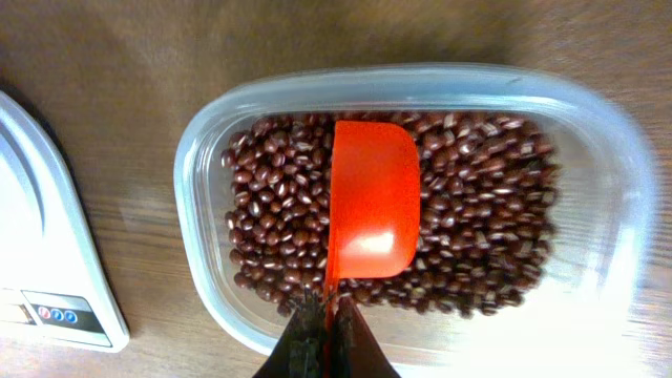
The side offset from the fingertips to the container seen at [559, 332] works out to 13 centimetres to the right.
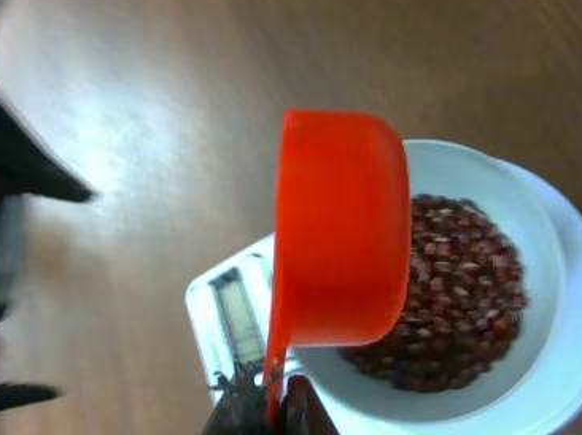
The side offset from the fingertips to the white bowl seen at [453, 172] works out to 8 centimetres to the right.
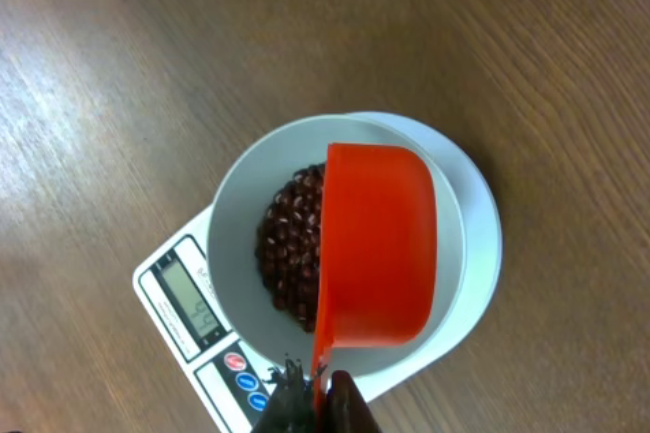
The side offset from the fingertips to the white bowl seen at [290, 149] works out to 2 centimetres to the left.
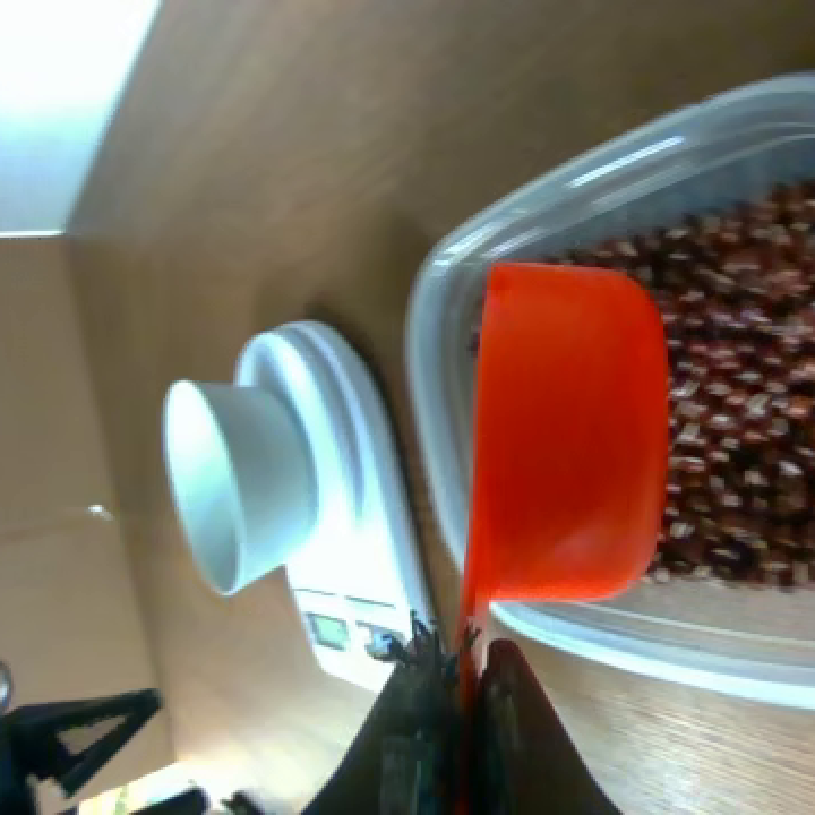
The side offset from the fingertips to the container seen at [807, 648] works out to 7 centimetres to the right.
